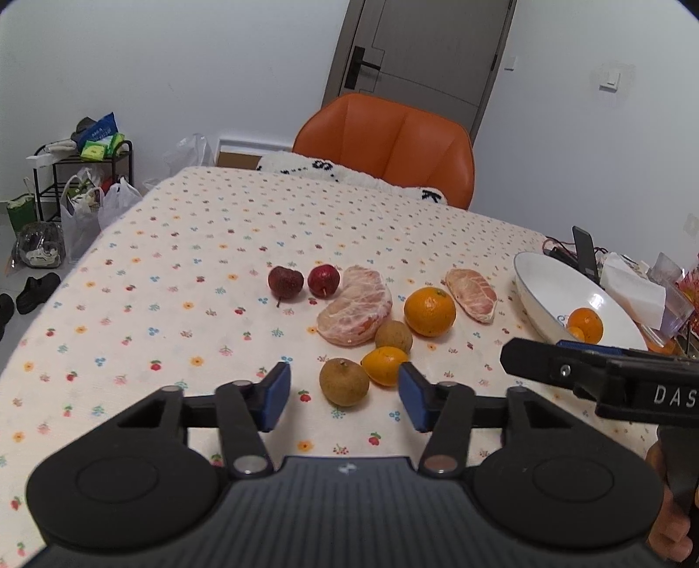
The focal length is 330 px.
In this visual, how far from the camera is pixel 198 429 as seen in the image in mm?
138

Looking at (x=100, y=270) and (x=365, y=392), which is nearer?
(x=365, y=392)

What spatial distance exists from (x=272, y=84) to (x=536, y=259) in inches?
59.26

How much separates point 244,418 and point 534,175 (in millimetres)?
1501

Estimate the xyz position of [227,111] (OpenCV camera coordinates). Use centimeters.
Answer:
(-59.6, -90.5, 137.0)

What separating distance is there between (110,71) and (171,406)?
194.4cm

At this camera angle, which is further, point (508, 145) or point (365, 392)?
point (508, 145)

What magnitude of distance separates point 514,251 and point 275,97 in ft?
4.683

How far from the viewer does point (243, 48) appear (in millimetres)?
1184

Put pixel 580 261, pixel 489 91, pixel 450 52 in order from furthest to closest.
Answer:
pixel 489 91, pixel 450 52, pixel 580 261

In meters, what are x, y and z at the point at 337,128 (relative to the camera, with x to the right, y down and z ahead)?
(-0.026, -0.428, 0.776)

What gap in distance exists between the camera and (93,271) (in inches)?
7.97

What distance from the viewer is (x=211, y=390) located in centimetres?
15.9

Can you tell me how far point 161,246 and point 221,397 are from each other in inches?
8.58

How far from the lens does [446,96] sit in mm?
1461

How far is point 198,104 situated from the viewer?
1314mm

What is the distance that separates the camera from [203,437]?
136 millimetres

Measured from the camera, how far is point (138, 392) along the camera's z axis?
143 mm

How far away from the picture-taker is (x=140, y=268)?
223 mm

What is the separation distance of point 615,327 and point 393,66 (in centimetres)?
157.6

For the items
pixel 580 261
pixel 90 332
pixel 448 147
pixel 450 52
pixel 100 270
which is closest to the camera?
pixel 90 332

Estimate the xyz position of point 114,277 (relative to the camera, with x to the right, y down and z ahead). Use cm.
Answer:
(-18.0, -1.2, 20.6)

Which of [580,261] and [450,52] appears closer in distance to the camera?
[580,261]
